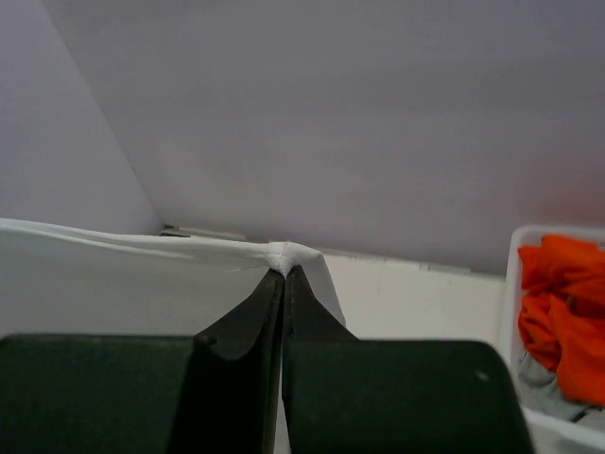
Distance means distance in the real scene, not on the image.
The estimated distance from pixel <379, 127> to pixel <377, 205> is 164 millimetres.
In camera coordinates, pixel <391, 305> has a depth of 677 millimetres.
The actual distance between pixel <406, 65> and pixel <353, 198> is close to 272 millimetres.
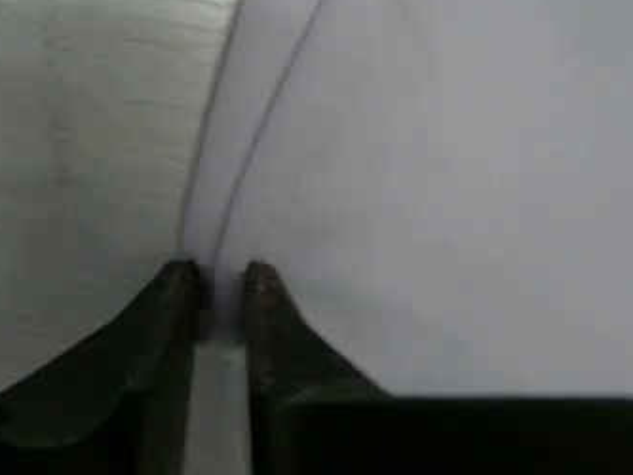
The estimated distance from pixel <143, 164> to pixel <413, 253> is 59 millimetres.
In camera coordinates, pixel <487, 111> has a depth of 154 millimetres.
The actual distance between pixel <487, 111> and pixel <236, 171> is close to 53 millimetres.
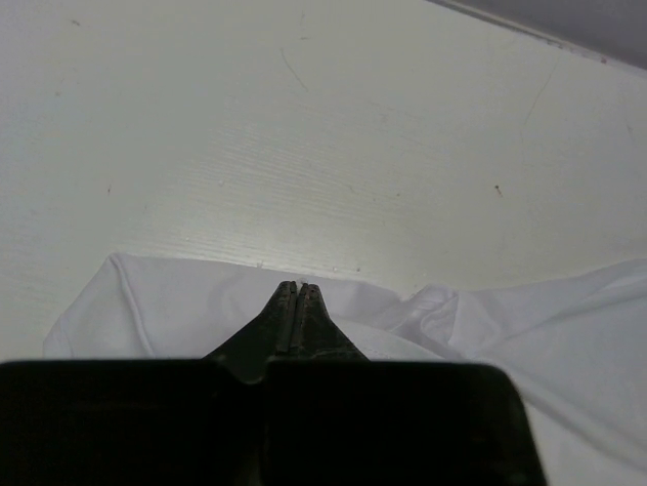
The estimated distance from pixel <475, 324> to pixel <626, 472> is 150 millimetres.
In camera coordinates, pixel <171, 347> has a depth of 235 millimetres.
The actual distance between pixel <602, 102> and pixel <358, 246> is close to 294 millimetres.
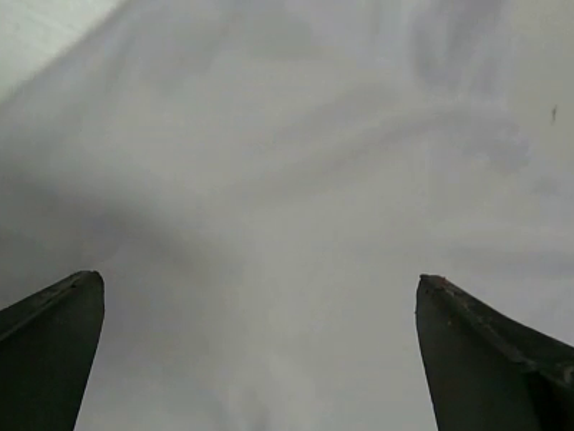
The estimated distance from pixel <428, 327> to pixel <391, 191> is 181 millimetres.
In camera coordinates, pixel <391, 191> has a depth of 312 millimetres.
The actual distance between pixel <229, 281> and pixel <414, 380> is close to 144 millimetres.
